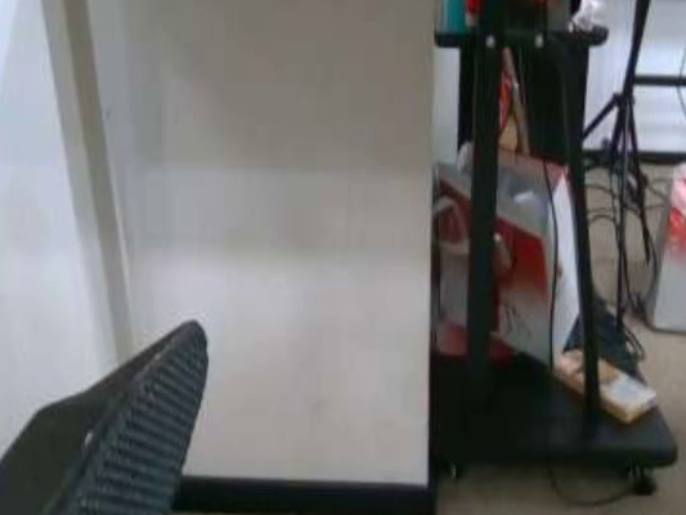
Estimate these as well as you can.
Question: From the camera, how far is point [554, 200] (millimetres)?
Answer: 1022 millimetres.

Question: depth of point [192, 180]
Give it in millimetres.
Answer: The camera is 893 millimetres from point [192, 180].

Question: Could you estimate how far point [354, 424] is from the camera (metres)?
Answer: Looks like 0.97 metres.

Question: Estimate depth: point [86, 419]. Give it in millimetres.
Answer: Looks like 90 millimetres.

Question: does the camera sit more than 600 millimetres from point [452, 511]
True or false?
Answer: True

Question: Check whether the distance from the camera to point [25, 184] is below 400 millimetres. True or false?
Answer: False

